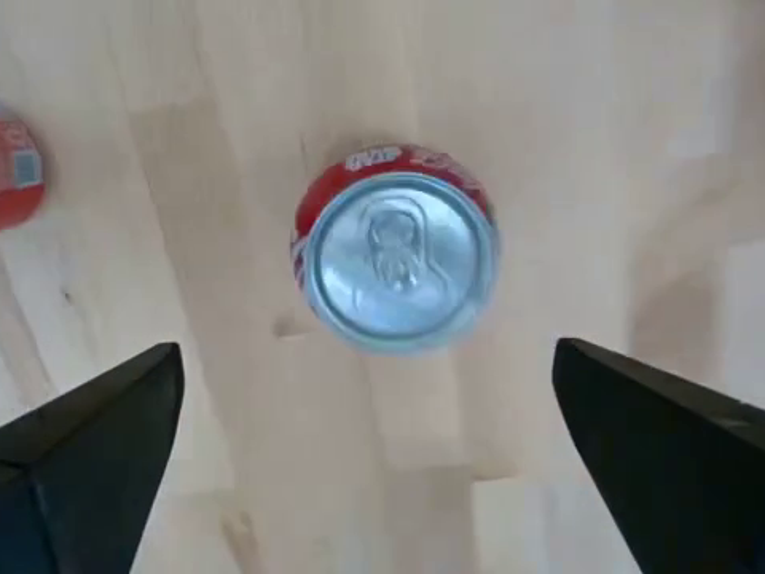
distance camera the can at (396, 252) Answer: about 14.5 cm
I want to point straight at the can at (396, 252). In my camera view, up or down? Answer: up
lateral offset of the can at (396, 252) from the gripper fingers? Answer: right by 1.1 cm
